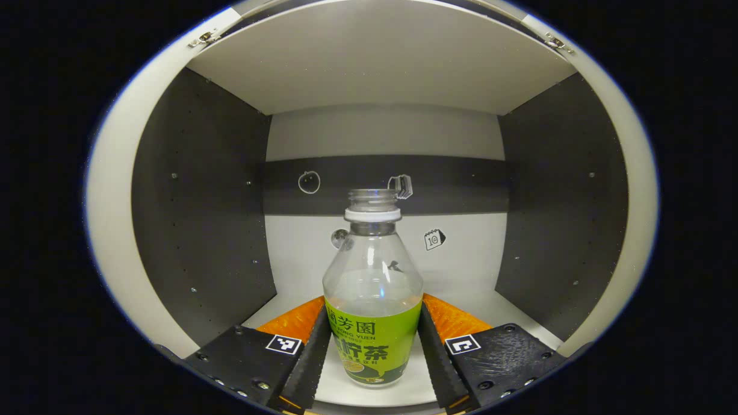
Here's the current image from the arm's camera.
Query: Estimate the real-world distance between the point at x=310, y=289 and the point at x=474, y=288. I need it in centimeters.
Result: 33.5 cm
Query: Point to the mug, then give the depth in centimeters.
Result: This photo doesn't show any mug.
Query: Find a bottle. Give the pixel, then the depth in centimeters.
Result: x=372, y=291, 9.5 cm
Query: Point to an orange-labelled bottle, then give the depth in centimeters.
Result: This photo doesn't show any orange-labelled bottle.
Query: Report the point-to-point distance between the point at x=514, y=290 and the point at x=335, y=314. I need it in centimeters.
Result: 34.3 cm
